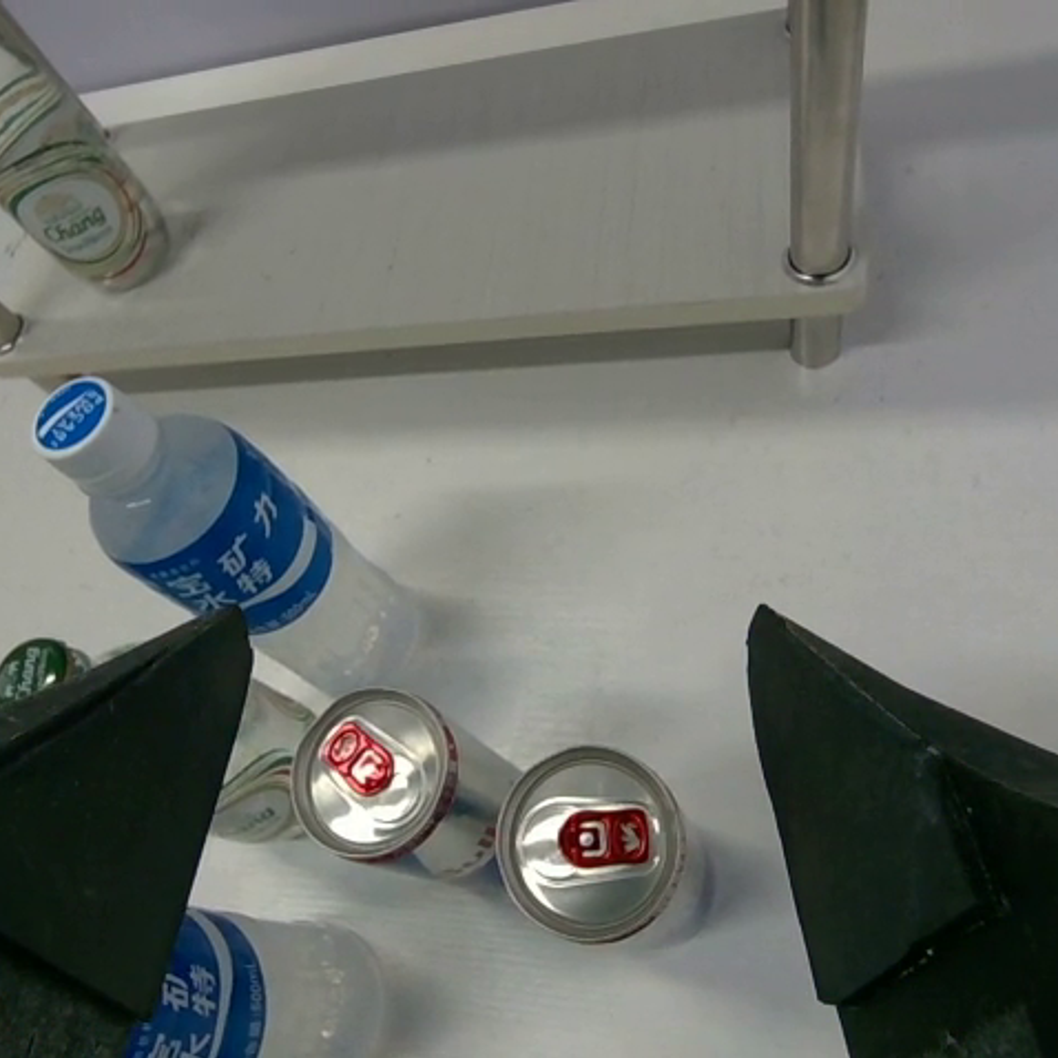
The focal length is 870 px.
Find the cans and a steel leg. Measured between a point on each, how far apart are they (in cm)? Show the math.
Cans: at (596, 842), depth ≈ 23.8 cm
Steel leg: at (822, 133), depth ≈ 31.8 cm
Gap in the image plane ≈ 24.8 cm
Depth gap = 31.8 − 23.8 = 8.0 cm
Total distance = √(gap in the image plane² + depth gap²) = √(24.8² + 8.0²) = 26.1 cm
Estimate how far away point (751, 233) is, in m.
0.40
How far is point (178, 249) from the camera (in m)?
0.51
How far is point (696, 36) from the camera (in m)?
0.47
